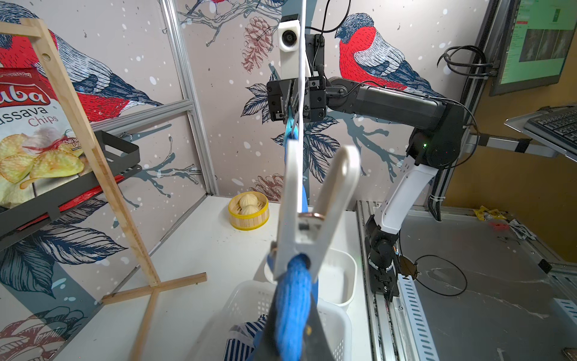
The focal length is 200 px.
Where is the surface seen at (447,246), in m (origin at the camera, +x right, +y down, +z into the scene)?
(0.541, 0.220, 0.681)

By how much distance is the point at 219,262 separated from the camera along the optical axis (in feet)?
2.199

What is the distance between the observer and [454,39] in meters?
0.606

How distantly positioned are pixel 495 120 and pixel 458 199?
307 millimetres

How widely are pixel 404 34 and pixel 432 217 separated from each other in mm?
626

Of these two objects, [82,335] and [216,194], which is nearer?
[82,335]

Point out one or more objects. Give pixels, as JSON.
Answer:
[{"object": "grey clothespin", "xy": [289, 223]}]

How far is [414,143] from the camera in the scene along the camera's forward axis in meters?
0.465

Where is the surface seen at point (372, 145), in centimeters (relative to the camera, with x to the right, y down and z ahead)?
(33.6, -11.3, 79.9)

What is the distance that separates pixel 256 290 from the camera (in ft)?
1.570

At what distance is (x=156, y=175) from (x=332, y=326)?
76.9 centimetres

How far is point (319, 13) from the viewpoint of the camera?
0.648 meters

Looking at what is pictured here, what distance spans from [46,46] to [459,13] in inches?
36.76

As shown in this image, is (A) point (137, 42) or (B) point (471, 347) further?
(A) point (137, 42)

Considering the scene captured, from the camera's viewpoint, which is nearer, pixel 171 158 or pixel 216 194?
pixel 171 158

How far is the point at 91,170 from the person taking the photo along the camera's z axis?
40.8 cm

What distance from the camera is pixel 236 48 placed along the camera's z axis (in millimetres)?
746

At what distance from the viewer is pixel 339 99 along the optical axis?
1.322ft
